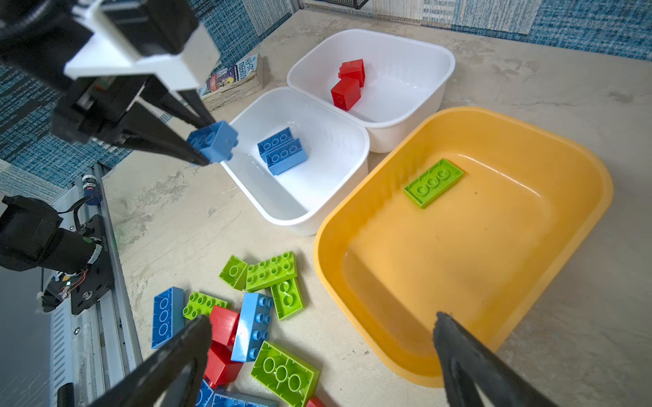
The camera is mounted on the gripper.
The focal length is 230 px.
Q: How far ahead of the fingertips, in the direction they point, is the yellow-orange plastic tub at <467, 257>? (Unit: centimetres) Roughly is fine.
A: 13 centimetres
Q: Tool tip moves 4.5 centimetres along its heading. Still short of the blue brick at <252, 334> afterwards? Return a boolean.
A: True
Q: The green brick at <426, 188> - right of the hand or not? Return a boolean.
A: True
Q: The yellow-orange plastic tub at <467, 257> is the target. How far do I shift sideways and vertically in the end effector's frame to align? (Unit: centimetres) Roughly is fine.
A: Right: 16 centimetres / down: 7 centimetres
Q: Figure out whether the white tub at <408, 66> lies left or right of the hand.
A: Right
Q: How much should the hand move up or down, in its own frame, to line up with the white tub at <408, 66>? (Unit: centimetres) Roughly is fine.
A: Up: 10 centimetres
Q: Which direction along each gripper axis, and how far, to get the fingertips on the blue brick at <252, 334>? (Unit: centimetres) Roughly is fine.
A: Left: 7 centimetres / down: 14 centimetres / forward: 10 centimetres
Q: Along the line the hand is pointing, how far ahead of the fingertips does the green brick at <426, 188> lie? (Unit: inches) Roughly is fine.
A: 8 inches
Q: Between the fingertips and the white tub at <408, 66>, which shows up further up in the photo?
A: The white tub at <408, 66>
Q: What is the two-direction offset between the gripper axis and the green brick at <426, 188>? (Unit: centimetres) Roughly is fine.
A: Right: 13 centimetres / down: 3 centimetres
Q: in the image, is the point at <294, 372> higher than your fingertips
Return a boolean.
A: False
